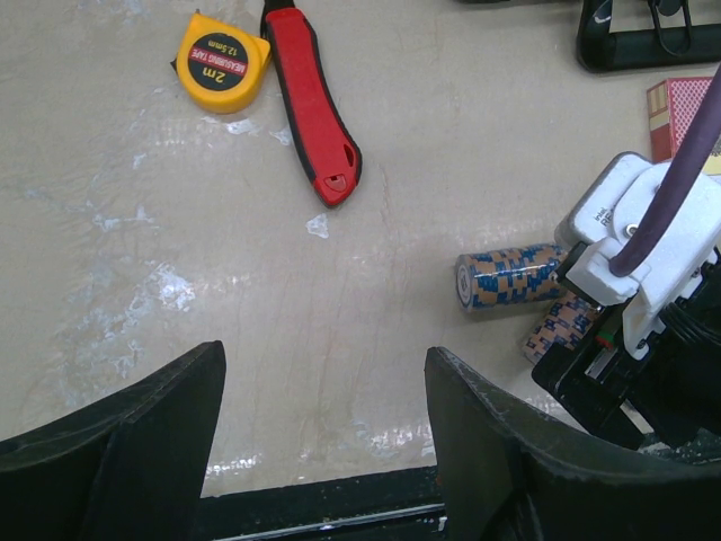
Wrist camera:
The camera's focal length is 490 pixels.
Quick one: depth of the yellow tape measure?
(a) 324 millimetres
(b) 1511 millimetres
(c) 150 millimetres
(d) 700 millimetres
(a)

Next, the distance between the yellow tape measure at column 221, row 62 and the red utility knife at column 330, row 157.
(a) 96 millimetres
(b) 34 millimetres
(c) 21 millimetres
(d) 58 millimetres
(a)

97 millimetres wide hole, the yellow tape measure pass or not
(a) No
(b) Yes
(b)

